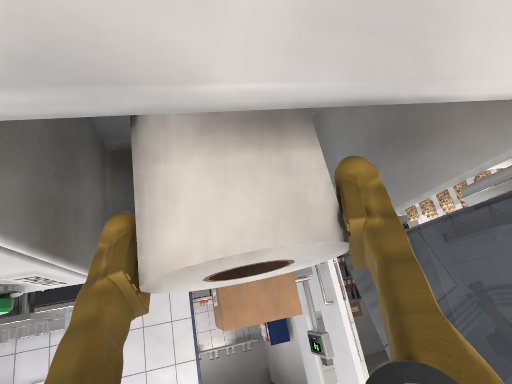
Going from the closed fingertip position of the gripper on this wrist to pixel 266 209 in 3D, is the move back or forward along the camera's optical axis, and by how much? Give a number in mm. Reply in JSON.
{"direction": "back", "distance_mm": 50}

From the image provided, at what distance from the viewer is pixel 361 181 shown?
112 millimetres

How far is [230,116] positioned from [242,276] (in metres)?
0.07

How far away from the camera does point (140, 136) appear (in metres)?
0.11

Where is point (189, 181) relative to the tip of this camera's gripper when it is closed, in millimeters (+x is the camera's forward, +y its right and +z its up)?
(-45, -13, 12)

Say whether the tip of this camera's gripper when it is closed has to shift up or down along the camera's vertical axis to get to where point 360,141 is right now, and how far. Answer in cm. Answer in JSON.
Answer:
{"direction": "up", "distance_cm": 3.8}

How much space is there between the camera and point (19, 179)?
0.300ft

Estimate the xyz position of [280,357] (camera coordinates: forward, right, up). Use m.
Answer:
(4.458, 0.361, -2.436)

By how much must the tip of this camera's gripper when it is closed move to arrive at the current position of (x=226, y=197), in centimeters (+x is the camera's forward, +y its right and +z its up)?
(-4.9, -0.2, 0.8)

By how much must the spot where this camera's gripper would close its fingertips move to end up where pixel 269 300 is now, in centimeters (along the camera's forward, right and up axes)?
(69.2, 4.4, -28.7)

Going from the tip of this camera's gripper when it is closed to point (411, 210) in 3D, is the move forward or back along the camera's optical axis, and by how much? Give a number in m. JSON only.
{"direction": "forward", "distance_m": 0.525}

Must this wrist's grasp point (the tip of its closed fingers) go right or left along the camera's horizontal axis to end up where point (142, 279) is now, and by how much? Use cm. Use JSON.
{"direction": "left", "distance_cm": 2.9}

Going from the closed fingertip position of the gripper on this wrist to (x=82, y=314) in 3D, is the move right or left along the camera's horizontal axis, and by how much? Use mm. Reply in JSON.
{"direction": "left", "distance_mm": 45}

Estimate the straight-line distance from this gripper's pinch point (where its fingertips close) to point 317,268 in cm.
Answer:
197.8

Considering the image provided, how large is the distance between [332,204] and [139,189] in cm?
6.6

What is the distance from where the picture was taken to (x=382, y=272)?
0.08 meters

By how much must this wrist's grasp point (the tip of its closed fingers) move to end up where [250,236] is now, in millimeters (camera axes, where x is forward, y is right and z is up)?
(-53, 5, -3)

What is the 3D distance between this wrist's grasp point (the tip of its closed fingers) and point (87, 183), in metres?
0.09

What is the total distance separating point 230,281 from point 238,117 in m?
0.07

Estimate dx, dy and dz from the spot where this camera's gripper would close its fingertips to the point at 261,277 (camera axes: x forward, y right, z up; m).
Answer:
(0.011, 0.009, -0.032)
